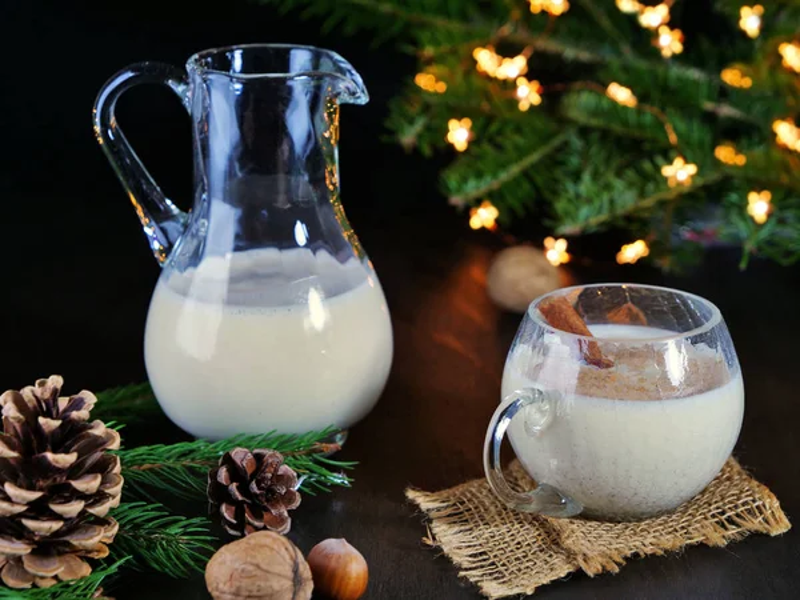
Operator: Give the 3D distance separating the glass pitcher at (256, 247) and the burlap cloth at (584, 542).
Robot: 194 millimeters.
Operator: Give me the range from the camera to the small pine cone at (254, 491).
Robot: 677 millimeters.
Operator: Which would the camera see as farther away: the burlap cloth or pixel (730, 256)?
Robot: Pixel (730, 256).
